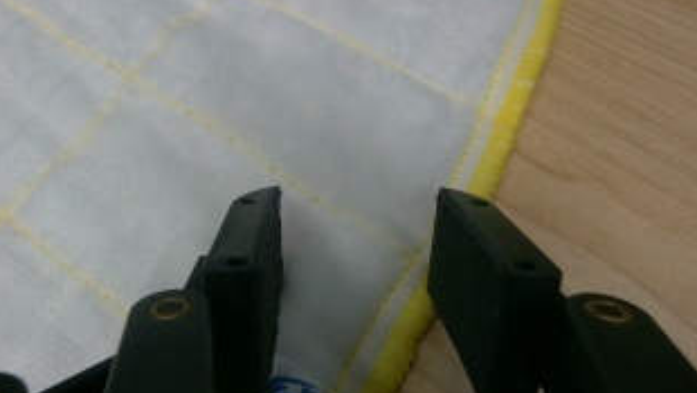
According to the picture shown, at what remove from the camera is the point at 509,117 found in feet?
0.45

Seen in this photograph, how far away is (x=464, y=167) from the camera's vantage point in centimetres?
12.9

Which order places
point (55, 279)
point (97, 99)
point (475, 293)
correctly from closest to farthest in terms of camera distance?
point (475, 293)
point (55, 279)
point (97, 99)

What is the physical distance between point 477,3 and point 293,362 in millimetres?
119

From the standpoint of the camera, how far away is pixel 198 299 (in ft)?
0.22

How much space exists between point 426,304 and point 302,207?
37mm

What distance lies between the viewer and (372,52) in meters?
0.14

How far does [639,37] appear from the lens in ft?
0.50

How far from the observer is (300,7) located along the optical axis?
14.7 cm

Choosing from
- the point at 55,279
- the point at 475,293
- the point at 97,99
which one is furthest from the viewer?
the point at 97,99

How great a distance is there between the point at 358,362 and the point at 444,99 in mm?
75

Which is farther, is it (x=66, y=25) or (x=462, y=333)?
(x=66, y=25)

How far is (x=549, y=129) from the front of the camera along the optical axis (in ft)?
0.45

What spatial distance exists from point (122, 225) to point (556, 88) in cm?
12.3

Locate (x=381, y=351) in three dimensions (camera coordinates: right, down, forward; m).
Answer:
(0.007, 0.034, 0.107)

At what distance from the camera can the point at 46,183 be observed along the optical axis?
0.12 meters

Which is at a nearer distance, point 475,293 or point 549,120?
point 475,293

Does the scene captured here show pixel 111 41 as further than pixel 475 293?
Yes

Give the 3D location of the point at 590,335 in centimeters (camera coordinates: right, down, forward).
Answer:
(3.1, 1.8, 6.6)

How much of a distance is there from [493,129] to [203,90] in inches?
3.13

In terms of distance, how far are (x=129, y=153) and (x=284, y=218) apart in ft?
0.15

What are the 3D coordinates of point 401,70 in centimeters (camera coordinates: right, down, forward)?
(1.5, -3.6, 14.1)

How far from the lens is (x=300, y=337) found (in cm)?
10.8
